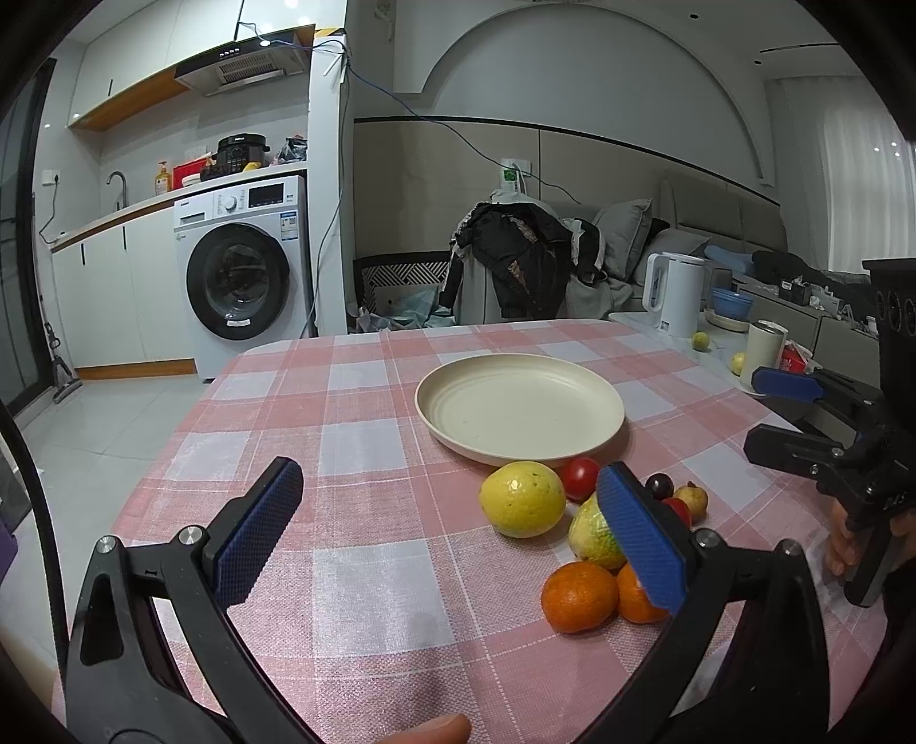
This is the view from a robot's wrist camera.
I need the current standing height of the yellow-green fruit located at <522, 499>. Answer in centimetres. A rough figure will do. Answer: Its top is 5 cm up.
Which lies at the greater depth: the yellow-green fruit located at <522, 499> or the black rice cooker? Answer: The black rice cooker is deeper.
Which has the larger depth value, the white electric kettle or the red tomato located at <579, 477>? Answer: The white electric kettle is further away.
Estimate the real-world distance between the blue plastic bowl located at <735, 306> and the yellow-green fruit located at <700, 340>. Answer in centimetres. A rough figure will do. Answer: Roughly 39 cm.
